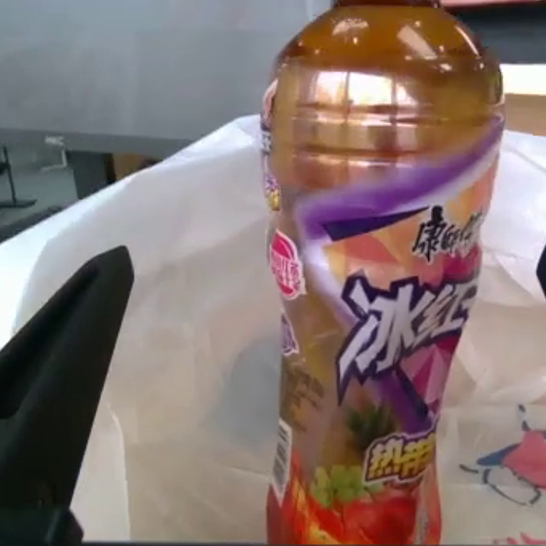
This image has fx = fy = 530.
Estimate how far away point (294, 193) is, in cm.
12.9
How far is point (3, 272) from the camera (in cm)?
12.7
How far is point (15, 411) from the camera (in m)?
0.08
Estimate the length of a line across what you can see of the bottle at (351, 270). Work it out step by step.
Real size ≈ 5.4 cm
Opposite edges: (272, 270), (478, 270)
Size in the image = 478 - 272 = 206 px
